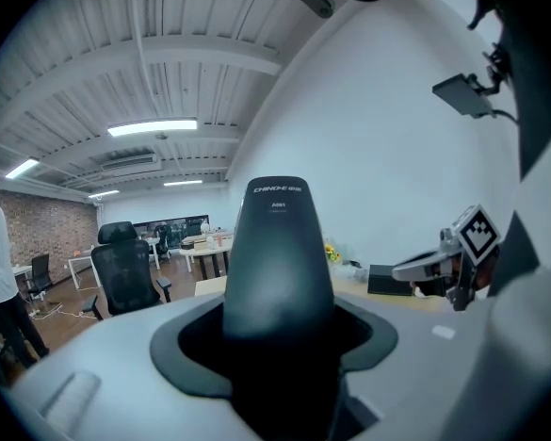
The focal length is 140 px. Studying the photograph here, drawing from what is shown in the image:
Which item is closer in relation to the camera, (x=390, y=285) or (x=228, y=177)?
(x=390, y=285)

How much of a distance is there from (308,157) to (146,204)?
17.335 ft

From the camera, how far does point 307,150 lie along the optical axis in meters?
1.19

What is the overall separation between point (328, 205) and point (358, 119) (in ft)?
2.11

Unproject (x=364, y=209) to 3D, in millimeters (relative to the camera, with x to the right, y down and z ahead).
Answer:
(550, -70, 790)

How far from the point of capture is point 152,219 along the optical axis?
390.4 cm

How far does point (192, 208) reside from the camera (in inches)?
181.61

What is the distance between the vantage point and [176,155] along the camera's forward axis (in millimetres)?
3151

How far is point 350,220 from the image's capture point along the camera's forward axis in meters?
0.89

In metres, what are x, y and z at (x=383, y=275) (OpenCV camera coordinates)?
(0.461, 0.232, 0.493)

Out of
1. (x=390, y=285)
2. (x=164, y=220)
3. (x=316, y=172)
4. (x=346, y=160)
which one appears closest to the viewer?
(x=390, y=285)

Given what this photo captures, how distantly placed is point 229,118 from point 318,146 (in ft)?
6.97

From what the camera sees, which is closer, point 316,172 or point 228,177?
point 316,172

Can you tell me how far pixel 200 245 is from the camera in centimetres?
182.2

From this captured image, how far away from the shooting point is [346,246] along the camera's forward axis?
94.8 cm

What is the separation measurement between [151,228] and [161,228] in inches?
41.24

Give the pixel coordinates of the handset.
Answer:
[278,268]

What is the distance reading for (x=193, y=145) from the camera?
294.4cm
